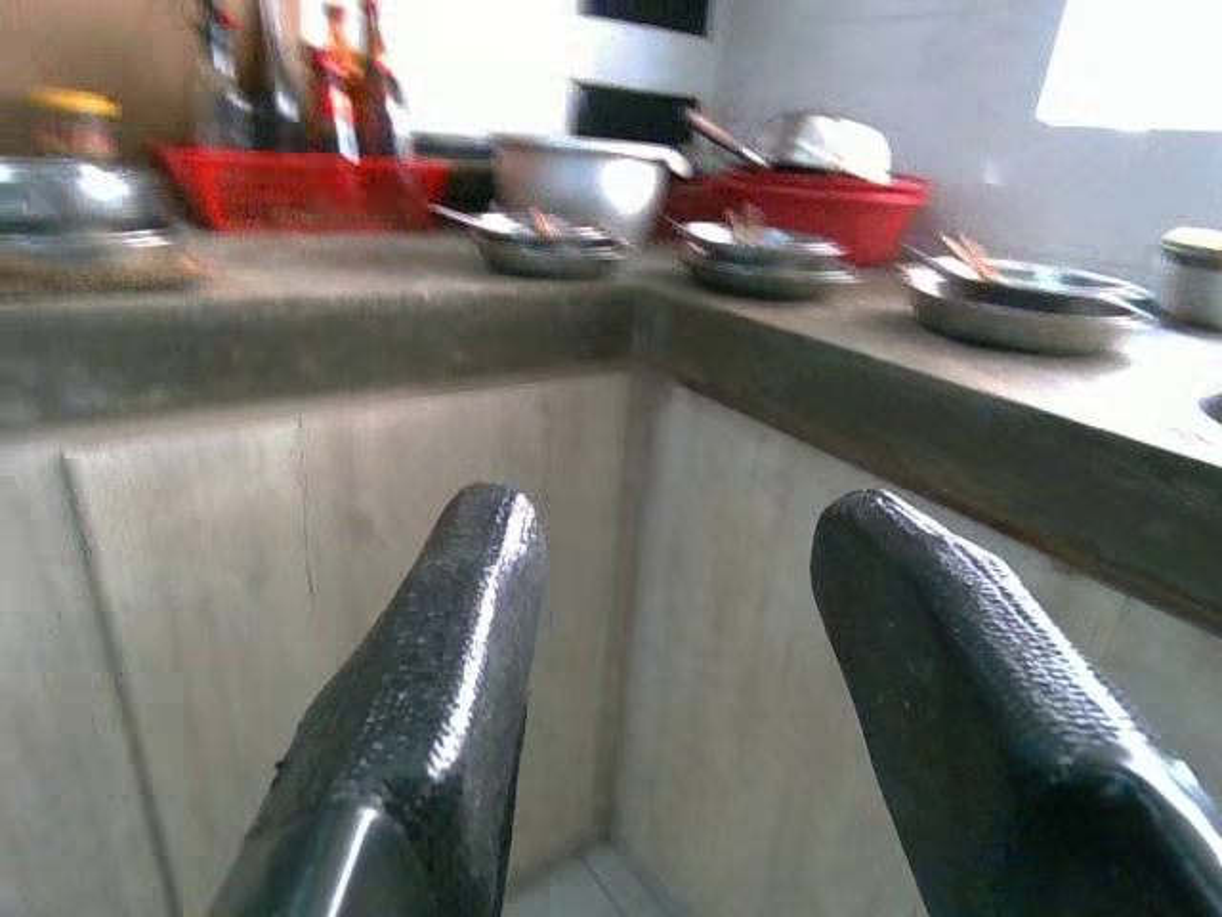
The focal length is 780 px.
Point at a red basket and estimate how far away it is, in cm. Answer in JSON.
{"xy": [239, 191], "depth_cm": 82.3}
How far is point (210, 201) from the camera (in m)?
0.81
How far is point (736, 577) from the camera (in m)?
0.76
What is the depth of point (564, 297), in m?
0.70
